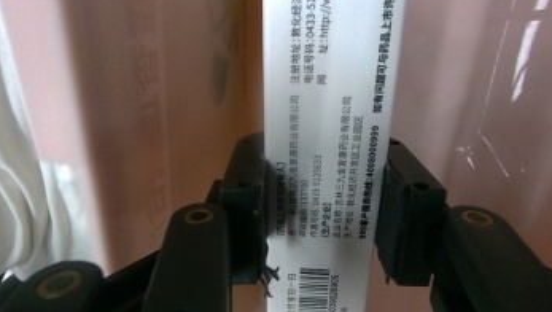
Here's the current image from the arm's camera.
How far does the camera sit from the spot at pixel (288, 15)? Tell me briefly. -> Looks like 74 millimetres.
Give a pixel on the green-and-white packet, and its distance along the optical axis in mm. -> This image doesn't seem to have a green-and-white packet in it.
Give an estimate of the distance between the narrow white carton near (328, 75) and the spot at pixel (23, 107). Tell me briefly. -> Approximately 219 millimetres.
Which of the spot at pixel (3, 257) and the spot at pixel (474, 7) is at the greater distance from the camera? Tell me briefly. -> The spot at pixel (3, 257), I'd say.
